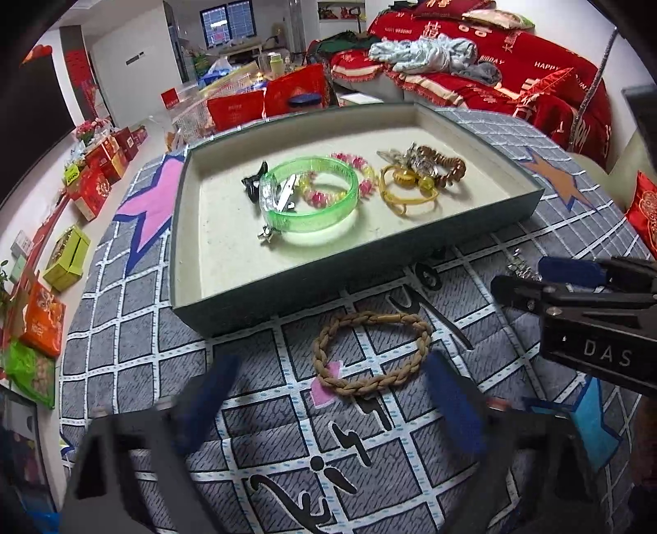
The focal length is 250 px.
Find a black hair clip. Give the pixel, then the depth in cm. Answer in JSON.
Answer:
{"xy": [251, 185], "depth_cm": 18.7}

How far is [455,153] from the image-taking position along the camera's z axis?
9.49 inches

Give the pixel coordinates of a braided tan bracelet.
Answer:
(372,352)

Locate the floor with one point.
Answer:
[102, 224]

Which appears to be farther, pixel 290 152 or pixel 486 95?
pixel 486 95

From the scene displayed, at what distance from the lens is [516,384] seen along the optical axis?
108mm

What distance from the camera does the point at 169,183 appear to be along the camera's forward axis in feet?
0.809

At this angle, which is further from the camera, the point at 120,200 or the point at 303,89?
the point at 120,200

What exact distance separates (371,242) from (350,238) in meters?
0.048

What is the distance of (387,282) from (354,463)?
0.339 feet

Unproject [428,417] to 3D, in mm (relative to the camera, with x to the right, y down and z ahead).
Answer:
(48, 67, 106)

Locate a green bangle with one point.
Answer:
[312, 197]

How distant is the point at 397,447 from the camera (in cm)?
9.9

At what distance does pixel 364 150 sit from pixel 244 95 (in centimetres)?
47.5

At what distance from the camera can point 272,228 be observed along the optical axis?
0.562 feet

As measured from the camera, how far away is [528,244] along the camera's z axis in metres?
0.163

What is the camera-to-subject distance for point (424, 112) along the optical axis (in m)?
0.257

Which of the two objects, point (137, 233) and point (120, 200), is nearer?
point (137, 233)

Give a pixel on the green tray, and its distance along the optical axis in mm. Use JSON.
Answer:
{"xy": [411, 255], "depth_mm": 147}

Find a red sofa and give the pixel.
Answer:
[513, 70]

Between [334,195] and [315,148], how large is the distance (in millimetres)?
93

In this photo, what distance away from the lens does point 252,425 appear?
0.108m

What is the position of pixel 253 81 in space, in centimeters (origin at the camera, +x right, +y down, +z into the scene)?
(-28.7, -73.3, 68.7)
